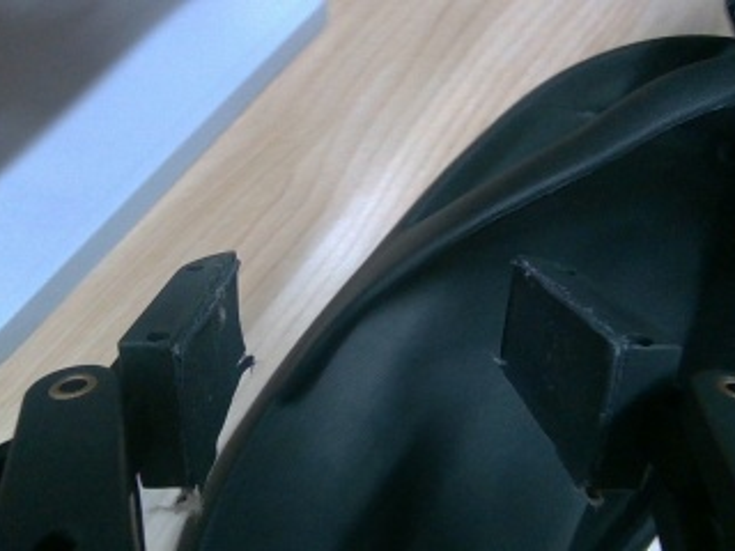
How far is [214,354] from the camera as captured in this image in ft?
0.28

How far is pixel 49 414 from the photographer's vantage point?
0.06 meters

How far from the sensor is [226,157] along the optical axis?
0.21 metres

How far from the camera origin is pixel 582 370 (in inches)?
3.25

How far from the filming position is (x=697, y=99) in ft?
0.34

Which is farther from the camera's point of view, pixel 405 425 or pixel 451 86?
pixel 451 86

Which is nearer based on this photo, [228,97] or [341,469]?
[341,469]

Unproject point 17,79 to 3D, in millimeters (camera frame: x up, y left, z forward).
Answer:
(95, 169, 225)

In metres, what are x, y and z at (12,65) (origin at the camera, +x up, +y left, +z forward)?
(0.104, 0.175, 0.229)

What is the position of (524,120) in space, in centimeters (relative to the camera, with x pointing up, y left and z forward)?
(6.0, -6.1, 19.8)

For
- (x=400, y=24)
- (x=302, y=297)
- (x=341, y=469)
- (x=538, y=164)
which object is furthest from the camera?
(x=400, y=24)

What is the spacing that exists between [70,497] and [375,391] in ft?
0.38

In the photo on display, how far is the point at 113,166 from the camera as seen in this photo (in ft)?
0.65

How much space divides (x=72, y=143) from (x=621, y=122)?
0.678 feet

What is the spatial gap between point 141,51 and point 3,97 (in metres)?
0.07

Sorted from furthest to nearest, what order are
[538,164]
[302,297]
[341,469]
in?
[302,297]
[341,469]
[538,164]

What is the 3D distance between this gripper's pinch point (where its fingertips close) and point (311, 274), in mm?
71

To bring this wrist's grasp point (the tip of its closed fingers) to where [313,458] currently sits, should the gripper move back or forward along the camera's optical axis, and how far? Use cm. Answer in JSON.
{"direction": "forward", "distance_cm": 3.8}

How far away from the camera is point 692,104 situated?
0.10 meters

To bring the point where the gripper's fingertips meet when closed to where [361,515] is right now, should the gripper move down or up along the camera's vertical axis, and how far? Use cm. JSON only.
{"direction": "down", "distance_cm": 6.7}

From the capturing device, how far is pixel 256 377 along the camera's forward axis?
162mm

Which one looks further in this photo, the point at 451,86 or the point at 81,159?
the point at 451,86

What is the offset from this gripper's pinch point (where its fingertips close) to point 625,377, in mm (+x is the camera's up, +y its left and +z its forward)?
(-8, -36, -38)

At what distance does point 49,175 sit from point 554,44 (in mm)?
230

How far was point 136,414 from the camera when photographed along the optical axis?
0.07m

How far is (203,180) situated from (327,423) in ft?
0.37

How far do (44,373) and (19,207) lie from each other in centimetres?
7.2
